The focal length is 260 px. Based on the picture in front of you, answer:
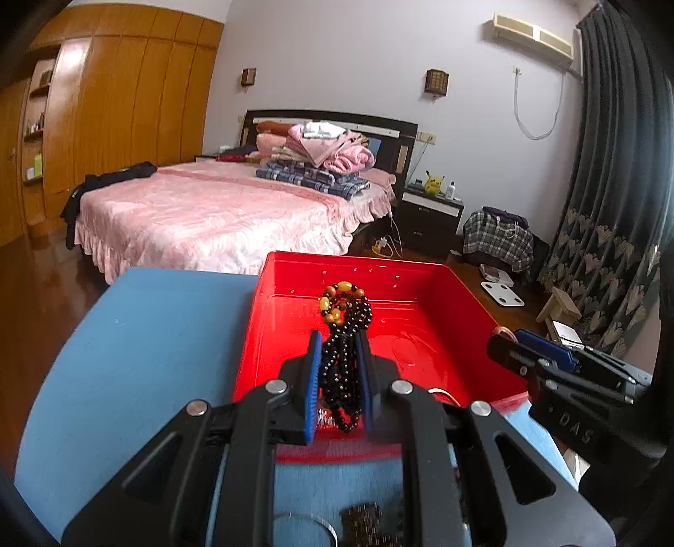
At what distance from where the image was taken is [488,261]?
1.922 m

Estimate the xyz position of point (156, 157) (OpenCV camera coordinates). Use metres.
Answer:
(-2.263, -1.476, 2.366)

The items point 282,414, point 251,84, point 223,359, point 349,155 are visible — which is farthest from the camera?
point 251,84

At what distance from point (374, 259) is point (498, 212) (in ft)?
6.601

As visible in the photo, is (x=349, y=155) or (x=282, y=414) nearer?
(x=282, y=414)

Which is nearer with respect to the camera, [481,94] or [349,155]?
[349,155]

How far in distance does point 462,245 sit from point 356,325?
2.299 meters

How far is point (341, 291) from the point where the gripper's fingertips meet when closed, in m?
0.030

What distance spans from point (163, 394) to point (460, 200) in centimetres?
225.1

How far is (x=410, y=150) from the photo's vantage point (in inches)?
80.41

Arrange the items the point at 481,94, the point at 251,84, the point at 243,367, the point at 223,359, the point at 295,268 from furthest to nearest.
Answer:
the point at 251,84
the point at 481,94
the point at 295,268
the point at 223,359
the point at 243,367

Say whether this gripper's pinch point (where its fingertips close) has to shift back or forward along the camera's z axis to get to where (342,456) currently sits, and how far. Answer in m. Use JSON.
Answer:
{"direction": "forward", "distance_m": 0.024}

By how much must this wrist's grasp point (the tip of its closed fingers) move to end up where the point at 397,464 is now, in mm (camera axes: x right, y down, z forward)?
(47, 117, 36)

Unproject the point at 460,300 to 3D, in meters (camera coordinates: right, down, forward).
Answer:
(0.155, 0.031, 0.305)

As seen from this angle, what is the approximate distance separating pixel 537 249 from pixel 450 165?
1.069 metres

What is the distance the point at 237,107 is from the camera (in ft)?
8.313

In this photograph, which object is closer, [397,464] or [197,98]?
[397,464]

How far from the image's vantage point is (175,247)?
0.542 m

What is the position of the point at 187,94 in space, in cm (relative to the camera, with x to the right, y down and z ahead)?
(-197.4, -236.7, 229.9)

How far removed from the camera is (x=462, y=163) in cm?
194.8

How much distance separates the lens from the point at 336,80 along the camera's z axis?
2.027 metres

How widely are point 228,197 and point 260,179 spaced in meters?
0.515

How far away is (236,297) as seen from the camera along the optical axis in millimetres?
333

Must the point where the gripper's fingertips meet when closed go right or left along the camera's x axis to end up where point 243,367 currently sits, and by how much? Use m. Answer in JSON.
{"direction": "left", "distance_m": 0.064}

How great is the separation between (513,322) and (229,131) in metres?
3.542

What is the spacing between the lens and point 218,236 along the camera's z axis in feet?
1.970

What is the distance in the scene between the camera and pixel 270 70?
7.195 feet
